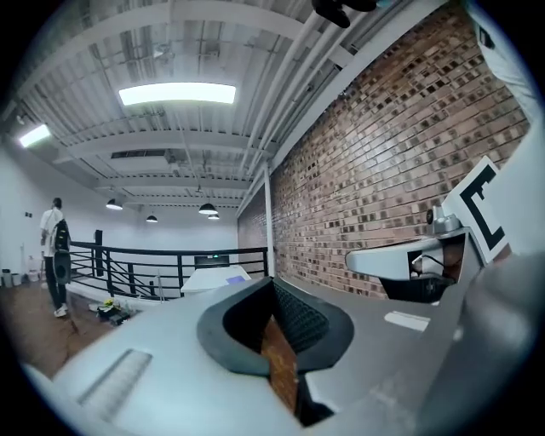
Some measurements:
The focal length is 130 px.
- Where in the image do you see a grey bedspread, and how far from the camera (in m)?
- I can't spot any grey bedspread.
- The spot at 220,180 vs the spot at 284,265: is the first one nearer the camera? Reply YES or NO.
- NO
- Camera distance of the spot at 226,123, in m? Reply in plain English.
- 1.85 meters or so.
